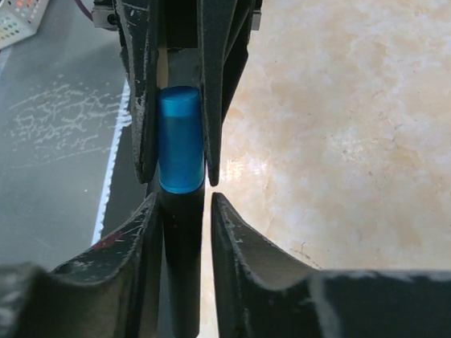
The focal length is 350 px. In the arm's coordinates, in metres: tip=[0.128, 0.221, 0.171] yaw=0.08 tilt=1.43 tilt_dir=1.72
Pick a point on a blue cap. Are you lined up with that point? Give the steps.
Blue cap: at (182, 158)
Spot straight below the gripper: (283, 274)
Error right in the image ≈ 0.016 m (measured in the arm's xy plane; from this camera angle, the point appears left of the landing spot)
Error up in the image ≈ -0.002 m
Image right, in the arm's axes = (cos(yaw), sin(yaw)) = (cos(0.08), sin(0.08)) = (0.997, 0.080)
Image up, in the arm's axes = (-sin(yaw), cos(yaw)) = (-0.080, 0.997)
Move = error right × image right + error up × image up = 0.016 × (0.997, 0.080) + (-0.002) × (-0.080, 0.997) = (0.016, -0.001) m
Target = tip + move = (0.128, 0.221) + (0.016, -0.001) = (0.144, 0.220) m
Distance to move = √(0.016² + (-0.001)²) = 0.016 m
Lined up (within 0.02 m)? 0.016 < 0.02, so yes
